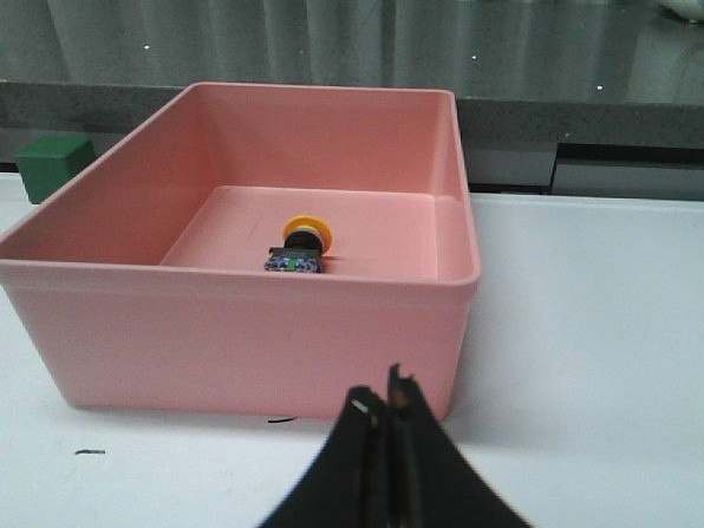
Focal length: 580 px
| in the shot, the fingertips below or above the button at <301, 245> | below |
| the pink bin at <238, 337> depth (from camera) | 291 millimeters |
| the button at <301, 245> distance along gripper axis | 311 millimeters |
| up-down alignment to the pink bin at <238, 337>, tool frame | 63 millimeters down |
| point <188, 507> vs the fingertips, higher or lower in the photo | lower |
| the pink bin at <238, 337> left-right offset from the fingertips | 72 millimeters left |
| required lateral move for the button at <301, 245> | left |
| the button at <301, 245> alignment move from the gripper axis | 59 millimeters left, 63 millimeters down |
